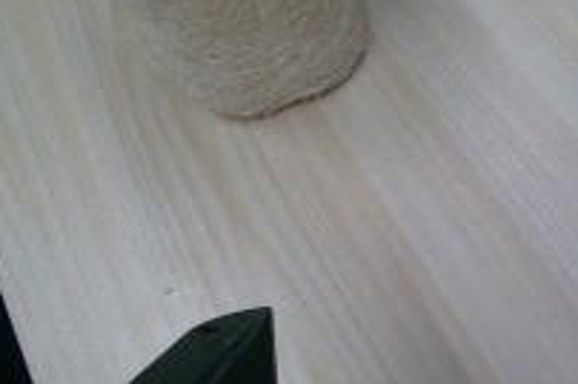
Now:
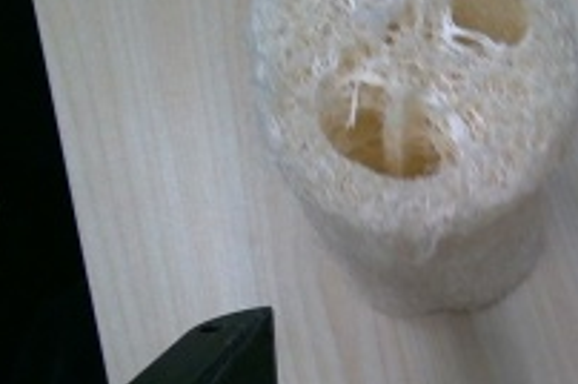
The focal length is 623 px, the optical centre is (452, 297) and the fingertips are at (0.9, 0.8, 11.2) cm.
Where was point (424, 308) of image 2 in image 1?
[273, 102]
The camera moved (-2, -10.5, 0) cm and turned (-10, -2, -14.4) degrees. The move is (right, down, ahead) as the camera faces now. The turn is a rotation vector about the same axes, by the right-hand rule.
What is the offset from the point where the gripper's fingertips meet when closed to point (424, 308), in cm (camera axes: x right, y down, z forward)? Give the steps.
Same point in image 1: (273, 102)
Lens distortion: small
With the camera's turn undone = (273, 102) rotated by (10, 2, 14.4) degrees = (355, -62)
Parallax in y = -62 - 308 = -370 px
Pixels from centre = -62 - 297 = -359 px
Depth = (focal length * move down - pixels from centre * move ahead) / parallax = (623 * (-10.5) - (-359) * 0) / (-370) = (-6541.5 - 0) / (-370) = -6541.5 / (-370) = 17.7 cm
Right of the camera = (x - centre x) * depth / focal length = (424 - 452) * 17.7 / 623 = -0.8 cm
Down from the camera = (y - centre y) * depth / focal length = (308 - 297) * 17.7 / 623 = 0.3 cm
Offset = (right, down, depth) - fingertips = (-0.8, 0.3, 17.7) - (0.9, 0.8, 11.2) = (-1.7, -0.5, 6.5) cm
Would closing now pinch that exact spot? no
